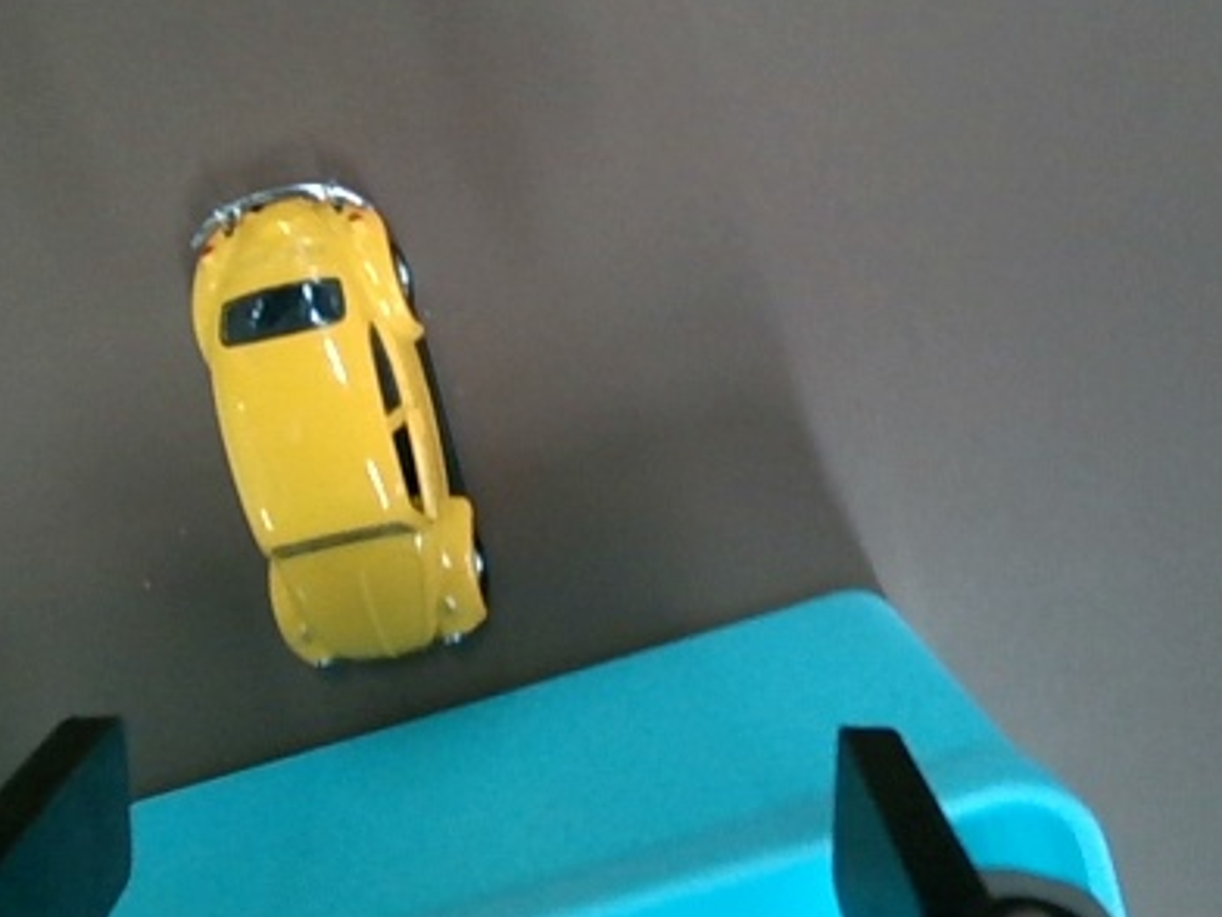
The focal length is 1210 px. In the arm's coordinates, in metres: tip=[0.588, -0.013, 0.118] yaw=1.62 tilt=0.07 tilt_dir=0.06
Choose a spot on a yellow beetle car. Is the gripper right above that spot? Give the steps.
Yellow beetle car: pixel (310, 338)
Going straight down, the gripper lands at: (520, 471)
Error right in the image ≈ -0.039 m
Error up in the image ≈ 0.041 m
Image right, in the arm's axes = (cos(yaw), sin(yaw)) = (cos(1.62), sin(1.62)) = (-0.049, 0.999)
Image up, in the arm's axes = (-sin(yaw), cos(yaw)) = (-0.999, -0.049)
Move = error right · image right + error up · image up = -0.039 · (-0.049, 0.999) + 0.041 · (-0.999, -0.049) = (-0.039, -0.041) m
New position = tip + move = (0.588, -0.013) + (-0.039, -0.041) = (0.549, -0.054) m
Length of the move = √((-0.039)² + (-0.041)²) = 0.057 m
Lined up (within 0.02 m)? 0.057 ≥ 0.02, so no
